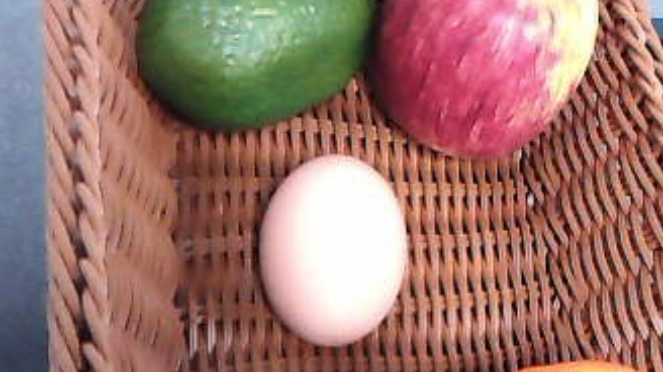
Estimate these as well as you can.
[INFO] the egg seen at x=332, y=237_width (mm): 43
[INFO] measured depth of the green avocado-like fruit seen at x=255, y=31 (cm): 27.0
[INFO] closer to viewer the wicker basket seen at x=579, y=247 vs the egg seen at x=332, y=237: egg
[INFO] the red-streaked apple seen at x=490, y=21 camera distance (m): 0.278
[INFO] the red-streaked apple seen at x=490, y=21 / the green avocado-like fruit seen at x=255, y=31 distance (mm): 70
